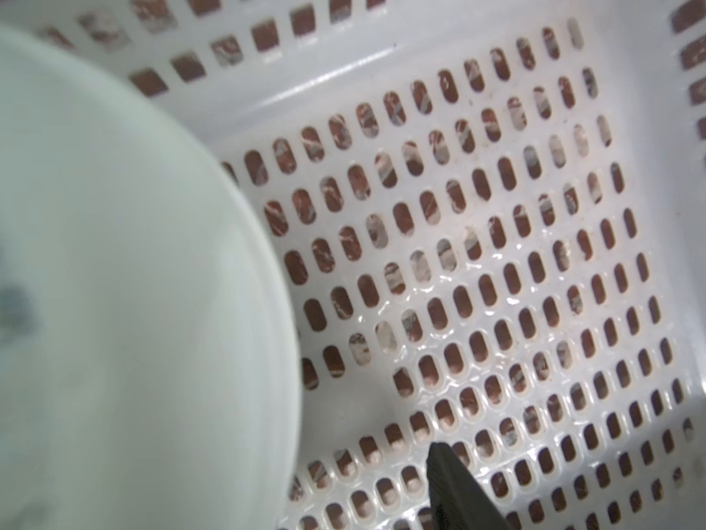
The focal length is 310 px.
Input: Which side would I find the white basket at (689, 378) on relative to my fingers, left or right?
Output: Right.
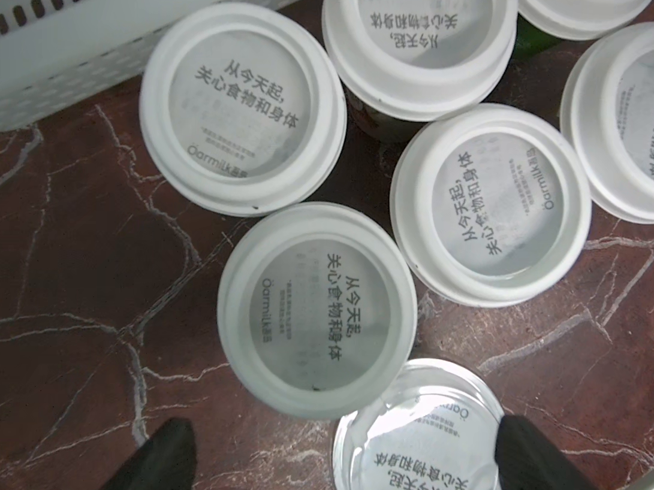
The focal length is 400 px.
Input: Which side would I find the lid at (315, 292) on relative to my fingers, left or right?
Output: Left.
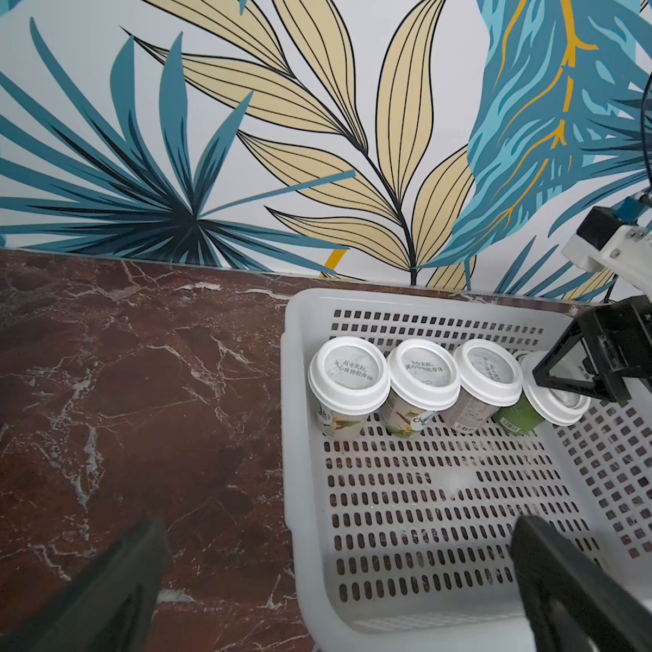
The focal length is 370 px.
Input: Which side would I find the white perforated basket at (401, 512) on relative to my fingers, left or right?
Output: Right.
